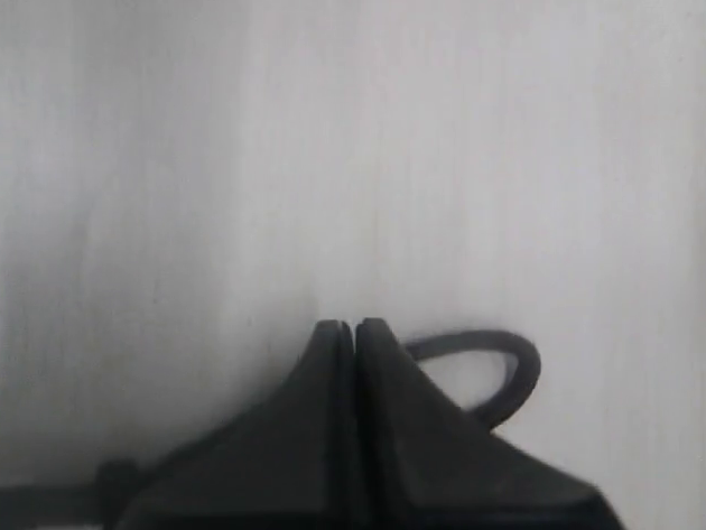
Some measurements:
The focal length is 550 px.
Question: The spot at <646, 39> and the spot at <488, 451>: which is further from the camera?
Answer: spot at <646, 39>

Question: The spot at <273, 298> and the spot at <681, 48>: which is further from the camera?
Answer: spot at <681, 48>

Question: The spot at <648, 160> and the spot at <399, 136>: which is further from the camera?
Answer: spot at <648, 160>

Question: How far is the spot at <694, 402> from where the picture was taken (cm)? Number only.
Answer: 24.4

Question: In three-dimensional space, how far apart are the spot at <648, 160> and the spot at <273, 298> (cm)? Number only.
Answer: 17.0

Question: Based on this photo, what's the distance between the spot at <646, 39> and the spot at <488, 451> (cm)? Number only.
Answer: 22.3

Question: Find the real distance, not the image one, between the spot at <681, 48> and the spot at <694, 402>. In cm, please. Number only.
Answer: 15.3

